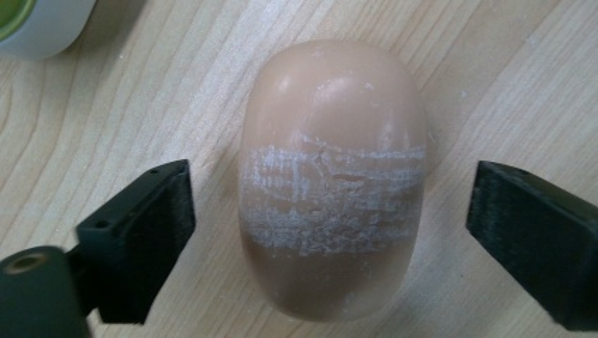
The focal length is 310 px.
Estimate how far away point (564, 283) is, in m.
0.064
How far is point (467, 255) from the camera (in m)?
0.118
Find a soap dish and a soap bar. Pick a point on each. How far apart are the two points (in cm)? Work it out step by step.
Soap dish: at (35, 24), depth ≈ 7.9 cm
Soap bar: at (332, 175), depth ≈ 7.5 cm
Difference across the image ≈ 8.6 cm
Depth difference = 7.9 − 7.5 = 0.4 cm
Total distance = √(difference across the image² + depth difference²) = √(8.6² + 0.4²) = 8.6 cm
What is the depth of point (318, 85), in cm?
7.4
